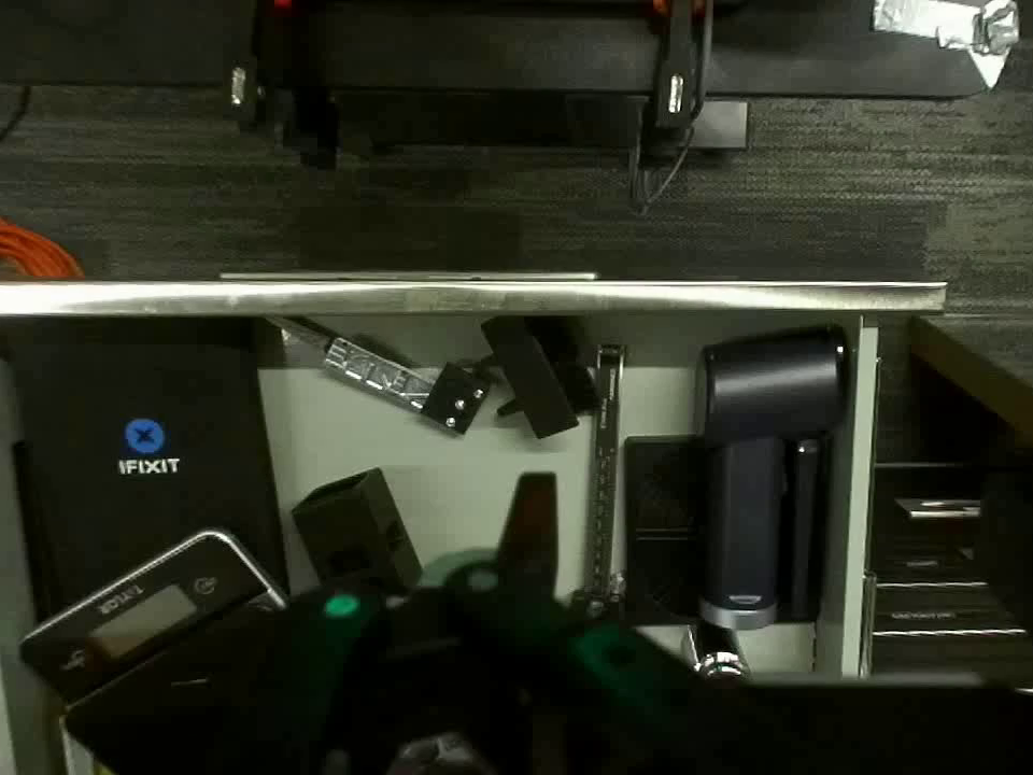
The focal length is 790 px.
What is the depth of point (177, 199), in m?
1.239
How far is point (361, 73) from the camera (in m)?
0.458
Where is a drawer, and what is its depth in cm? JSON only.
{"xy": [576, 298], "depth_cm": 41.4}
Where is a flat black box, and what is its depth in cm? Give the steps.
Pixel: (146, 506)
Opposite edges: (18, 470), (266, 439)
Size in pixels = √((266 − 18)² + (470 − 439)²) = 250 px
True size ≈ 14.1 cm
Distance from the camera = focal length × true size / size in pixels = 790 × 14.1 / 250 = 44.6 cm
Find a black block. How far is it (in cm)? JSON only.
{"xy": [357, 534], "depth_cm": 45.9}
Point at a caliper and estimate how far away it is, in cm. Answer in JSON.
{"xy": [605, 475], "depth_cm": 50.0}
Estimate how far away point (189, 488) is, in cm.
46.8
